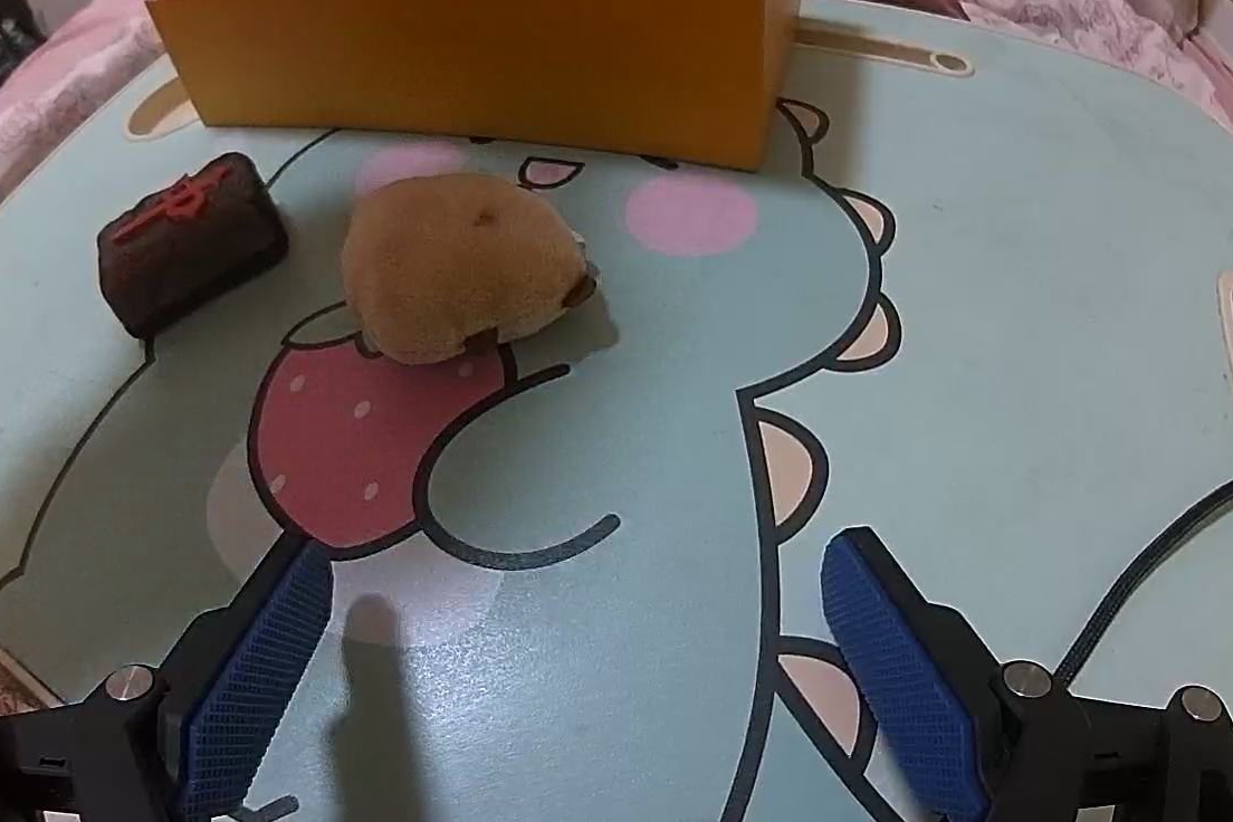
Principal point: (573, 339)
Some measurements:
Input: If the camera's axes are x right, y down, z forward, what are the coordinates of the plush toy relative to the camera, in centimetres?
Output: (-2.6, -1.8, 13.9)
